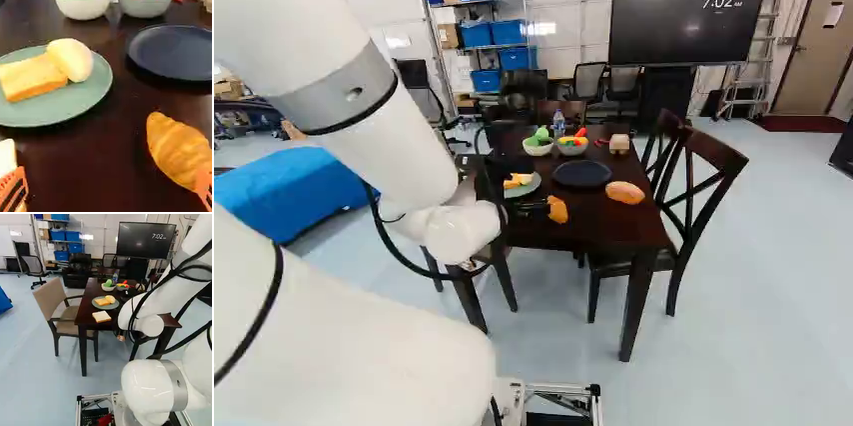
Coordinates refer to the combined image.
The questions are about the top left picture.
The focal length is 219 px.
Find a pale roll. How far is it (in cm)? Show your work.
Pixel: (71, 59)
Edges: (59, 68), (84, 45)
Apparent size = √((84 - 59)² + (68 - 45)²) = 34 px
Actual size ≈ 6.4 cm
Distance = focal length × actual size / apparent size = 219 × 6.4 / 34 = 41.2 cm
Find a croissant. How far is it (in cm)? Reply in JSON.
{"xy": [178, 151], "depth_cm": 26.0}
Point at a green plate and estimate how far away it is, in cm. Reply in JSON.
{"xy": [25, 114], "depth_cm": 35.5}
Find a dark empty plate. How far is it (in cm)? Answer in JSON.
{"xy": [186, 52], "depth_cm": 49.9}
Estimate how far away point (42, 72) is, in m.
0.411
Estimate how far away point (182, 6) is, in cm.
70.8
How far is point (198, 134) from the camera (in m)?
0.275
